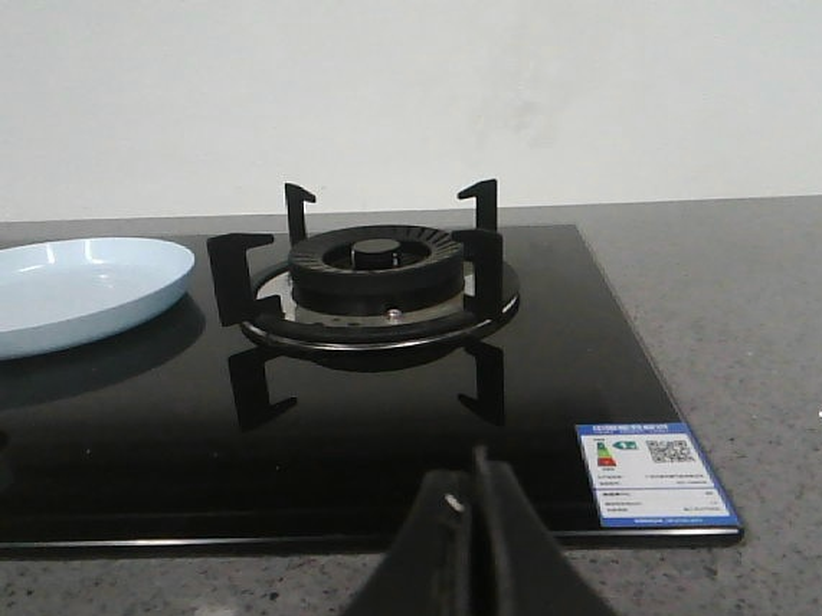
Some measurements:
How far does the TCP still need to travel forward to reach the level of the blue-and-white sticker in centimetres? Digits only. 12.5
State the lateral offset of the blue-and-white sticker with respect to the gripper tips. In centimetres, please. Digits only. Positive means left. -6.8
